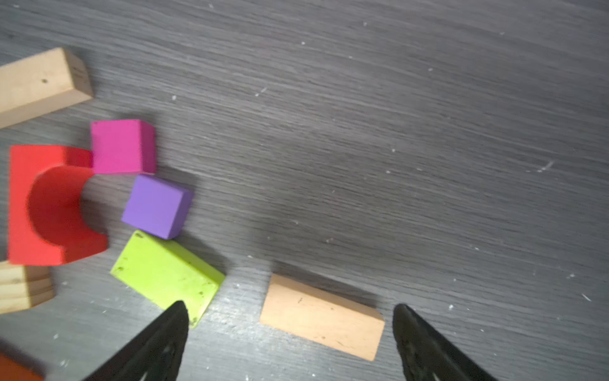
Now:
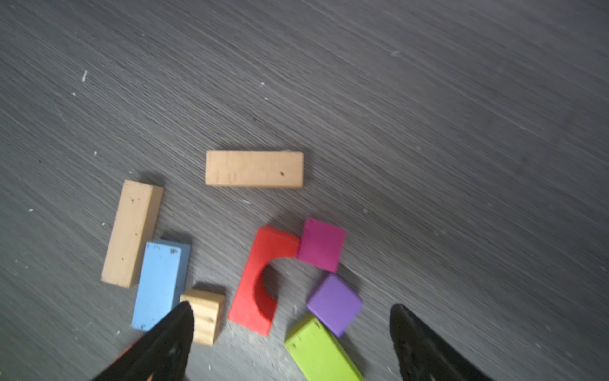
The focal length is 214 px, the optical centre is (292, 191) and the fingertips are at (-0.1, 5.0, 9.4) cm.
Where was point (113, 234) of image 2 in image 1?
out of view
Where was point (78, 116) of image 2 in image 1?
out of view
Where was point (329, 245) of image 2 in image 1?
[126, 144]
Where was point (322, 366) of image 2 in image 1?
[160, 278]
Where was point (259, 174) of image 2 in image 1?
[16, 91]
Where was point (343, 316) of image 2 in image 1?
[167, 216]
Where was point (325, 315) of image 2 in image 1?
[144, 221]
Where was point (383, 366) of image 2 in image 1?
[243, 255]
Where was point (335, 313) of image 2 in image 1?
[155, 215]
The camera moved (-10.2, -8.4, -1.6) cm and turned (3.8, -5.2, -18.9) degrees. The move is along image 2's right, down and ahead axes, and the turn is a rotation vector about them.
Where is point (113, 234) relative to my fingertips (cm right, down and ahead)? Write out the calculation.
Same point in image 1: out of view, so can't triangulate
Depth by eye ≈ 16.6 cm
Right of the camera ≈ -14.0 cm
Down from the camera ≈ 3.1 cm
Offset = (right, down, depth) - fingertips = (-14.0, 3.1, 16.6) - (-0.1, 5.0, 9.4) = (-13.9, -1.9, 7.2) cm
Between the fingers? no
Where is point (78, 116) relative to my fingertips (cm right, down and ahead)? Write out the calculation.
Same point in image 1: out of view, so can't triangulate
Depth by eye ≈ 18.9 cm
Right of the camera ≈ -19.0 cm
Down from the camera ≈ -6.3 cm
Offset = (right, down, depth) - fingertips = (-19.0, -6.3, 18.9) - (-0.1, 5.0, 9.4) = (-18.9, -11.3, 9.5) cm
Between the fingers? no
